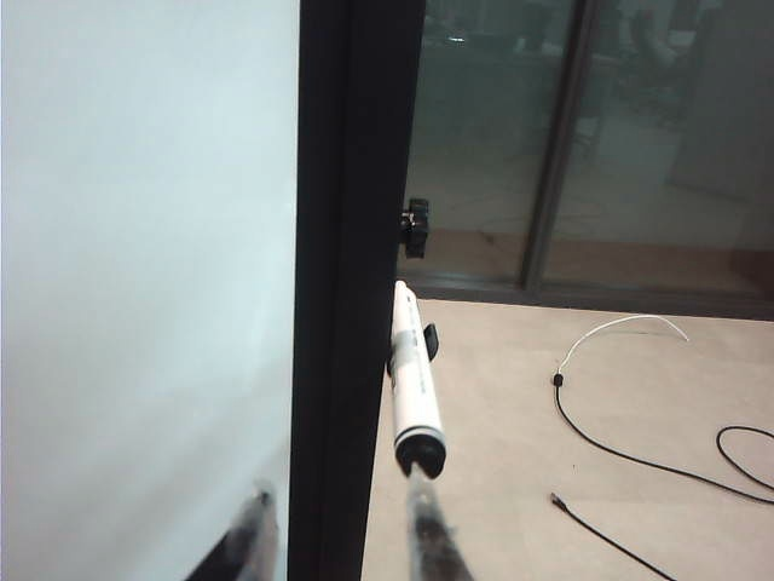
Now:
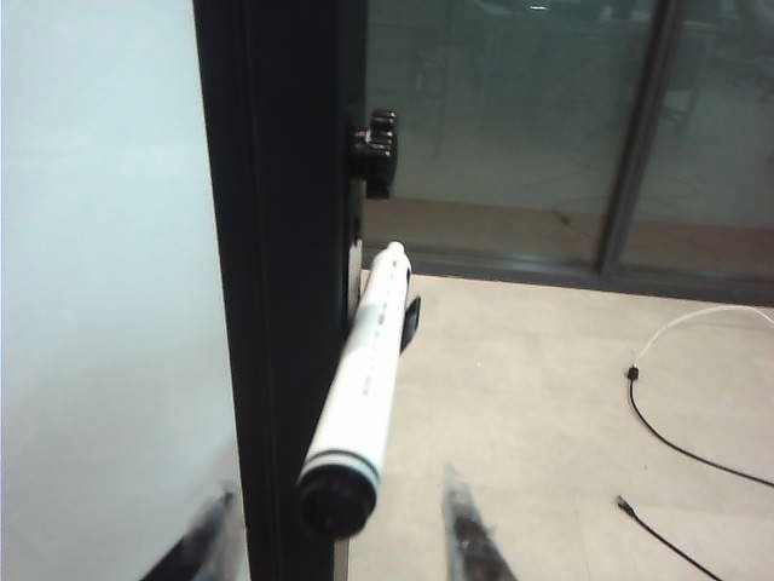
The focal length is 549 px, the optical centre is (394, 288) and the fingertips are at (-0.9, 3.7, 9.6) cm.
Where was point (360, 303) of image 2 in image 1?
[394, 330]
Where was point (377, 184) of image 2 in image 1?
[415, 248]
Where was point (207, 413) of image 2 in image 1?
[266, 422]
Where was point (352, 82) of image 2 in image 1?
[403, 182]
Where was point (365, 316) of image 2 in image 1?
[403, 340]
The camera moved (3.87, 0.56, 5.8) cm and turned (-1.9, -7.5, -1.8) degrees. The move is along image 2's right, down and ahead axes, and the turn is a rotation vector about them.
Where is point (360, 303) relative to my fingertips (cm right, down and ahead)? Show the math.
Same point in image 1: (394, 330)
Lens distortion: small
With the camera's turn undone = (394, 330) rotated by (1.9, 7.5, 1.8) degrees = (465, 313)
Parallax in x = 465 − 360 = 105 px
Pixels from centre = 465 − 394 = 71 px
Depth = (focal length × move right − pixels from centre × move ahead) / parallax = (549 × 3.87 − 71 × 5.8) / 105 = (2124.63 − 411.8) / 105 = 1712.83 / 105 = 16.3 cm
Right of the camera = (x − centre x) × depth / focal length = (360 − 394) × 16.3 / 549 = -1.0 cm
Down from the camera = (y − centre y) × depth / focal length = (303 − 288) × 16.3 / 549 = 0.4 cm
From the fingertips = (right, down, depth) − fingertips = (-1.0, 0.4, 16.3) − (-0.9, 3.7, 9.6) = (-0.1, -3.3, 6.7) cm
Between the fingers? no
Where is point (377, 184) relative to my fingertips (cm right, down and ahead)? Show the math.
Same point in image 1: (415, 248)
Lens distortion: small
With the camera's turn undone = (415, 248) rotated by (1.9, 7.5, 1.8) degrees = (489, 231)
Parallax in x = 489 − 377 = 112 px
Pixels from centre = 489 − 394 = 95 px
Depth = (focal length × move right − pixels from centre × move ahead) / parallax = (549 × 3.87 − 95 × 5.8) / 112 = (2124.63 − 551) / 112 = 1573.63 / 112 = 14.1 cm
Right of the camera = (x − centre x) × depth / focal length = (377 − 394) × 14.1 / 549 = -0.4 cm
Down from the camera = (y − centre y) × depth / focal length = (184 − 288) × 14.1 / 549 = -2.7 cm
From the fingertips = (right, down, depth) − fingertips = (-0.4, -2.7, 14.1) − (-0.9, 3.7, 9.6) = (0.5, -6.4, 4.5) cm
Between the fingers? no
